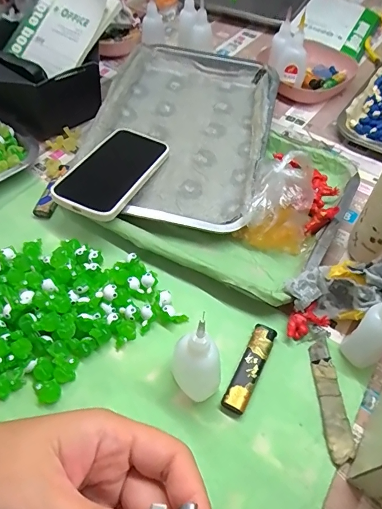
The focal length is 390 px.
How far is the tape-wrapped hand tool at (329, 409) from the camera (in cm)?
31.5
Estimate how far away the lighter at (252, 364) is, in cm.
32.5
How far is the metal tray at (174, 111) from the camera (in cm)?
50.1
